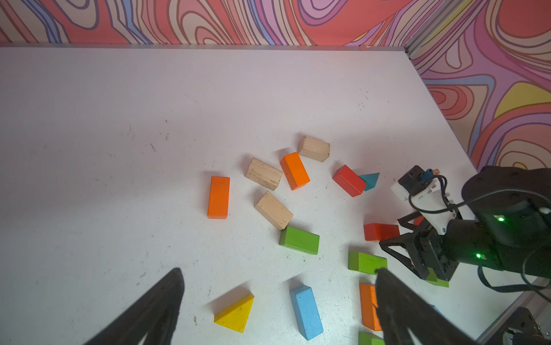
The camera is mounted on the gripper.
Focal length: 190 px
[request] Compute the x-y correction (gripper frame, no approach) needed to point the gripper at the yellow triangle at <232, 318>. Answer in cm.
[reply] Left 5.9 centimeters, then down 19.4 centimeters
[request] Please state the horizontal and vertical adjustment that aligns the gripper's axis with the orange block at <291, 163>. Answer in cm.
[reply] Right 2.9 centimeters, then down 6.7 centimeters
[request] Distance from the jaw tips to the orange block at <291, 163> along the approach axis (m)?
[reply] 0.268 meters
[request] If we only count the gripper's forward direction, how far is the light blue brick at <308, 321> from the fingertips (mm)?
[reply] 95 millimeters
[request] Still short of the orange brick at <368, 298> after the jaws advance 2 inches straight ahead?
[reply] Yes
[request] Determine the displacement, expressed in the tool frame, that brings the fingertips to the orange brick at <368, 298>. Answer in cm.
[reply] Right 15.5 centimeters, then down 24.2 centimeters, then forward 13.6 centimeters
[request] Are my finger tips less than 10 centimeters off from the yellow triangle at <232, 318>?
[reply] No
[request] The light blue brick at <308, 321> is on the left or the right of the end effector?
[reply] Right
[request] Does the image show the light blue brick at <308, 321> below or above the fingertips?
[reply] Below
